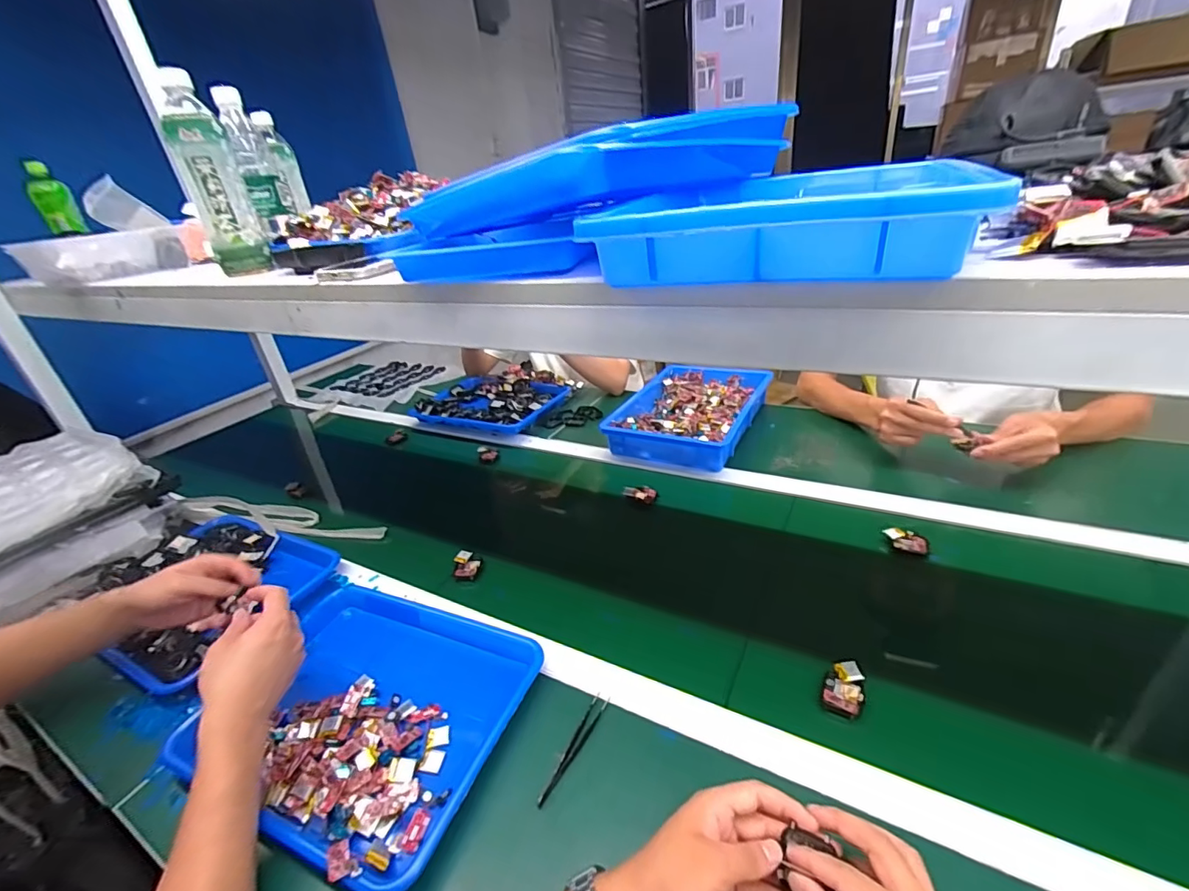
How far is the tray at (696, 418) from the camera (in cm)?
101.5
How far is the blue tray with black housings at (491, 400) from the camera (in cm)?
122.9
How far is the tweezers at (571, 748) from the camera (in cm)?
48.8
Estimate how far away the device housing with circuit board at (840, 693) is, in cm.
50.6
